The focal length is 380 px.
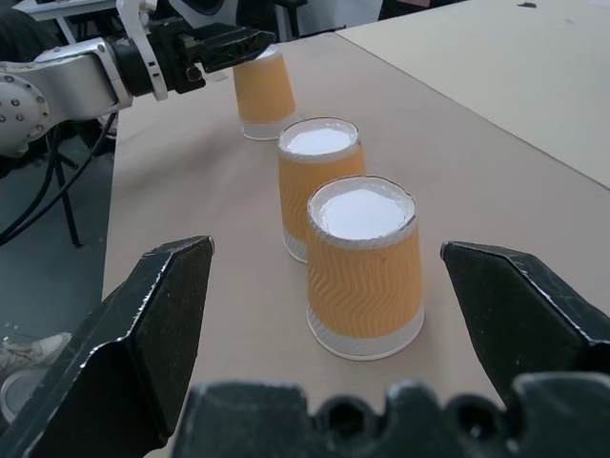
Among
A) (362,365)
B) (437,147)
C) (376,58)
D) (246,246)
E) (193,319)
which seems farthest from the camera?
(376,58)

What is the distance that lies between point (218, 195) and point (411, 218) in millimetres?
221

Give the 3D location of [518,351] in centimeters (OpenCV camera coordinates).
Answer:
(4.2, 2.4, 7.2)

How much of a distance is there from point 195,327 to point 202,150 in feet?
1.186

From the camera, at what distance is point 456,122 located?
0.399m

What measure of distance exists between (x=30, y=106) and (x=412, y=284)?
0.324 m

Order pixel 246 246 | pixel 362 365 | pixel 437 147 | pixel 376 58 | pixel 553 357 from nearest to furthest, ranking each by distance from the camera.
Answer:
pixel 553 357 → pixel 362 365 → pixel 246 246 → pixel 437 147 → pixel 376 58

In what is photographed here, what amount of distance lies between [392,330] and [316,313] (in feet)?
0.135

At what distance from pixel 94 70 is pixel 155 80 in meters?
0.050

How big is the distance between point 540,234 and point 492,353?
0.224 m

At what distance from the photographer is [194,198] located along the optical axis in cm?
35.1

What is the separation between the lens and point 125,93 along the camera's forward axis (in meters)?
0.323

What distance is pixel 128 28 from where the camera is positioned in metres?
0.309

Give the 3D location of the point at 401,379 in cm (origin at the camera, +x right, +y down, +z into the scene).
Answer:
(5.4, 8.1, 20.1)

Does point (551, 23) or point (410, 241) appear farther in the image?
point (551, 23)

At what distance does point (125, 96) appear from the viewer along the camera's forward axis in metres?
0.326

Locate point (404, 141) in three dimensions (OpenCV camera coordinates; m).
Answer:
(0.105, -0.087, 0.382)

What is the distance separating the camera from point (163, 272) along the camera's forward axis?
2.78 inches

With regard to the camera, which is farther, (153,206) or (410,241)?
(153,206)

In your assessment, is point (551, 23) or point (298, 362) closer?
point (298, 362)

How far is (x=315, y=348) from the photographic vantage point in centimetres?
22.1

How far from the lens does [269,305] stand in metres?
0.248

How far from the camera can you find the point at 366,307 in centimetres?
18.5
